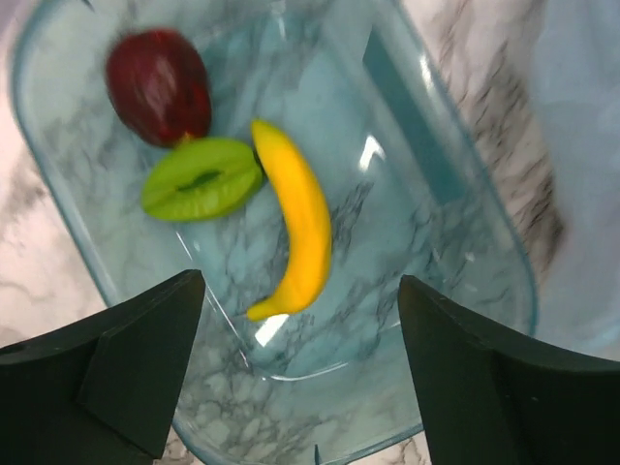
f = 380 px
Query: If the dark red fruit @ 156,73 were nudged slightly leftward in the image, would it get farther sideways from the banana @ 302,201? Answer in JSON.
Result: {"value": "yes"}
Query: If the image were rotated 180 degrees in its own plane, which side of the dark red fruit @ 156,73 would the banana @ 302,201 be on, left or right? Answer in JSON.
Result: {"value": "left"}
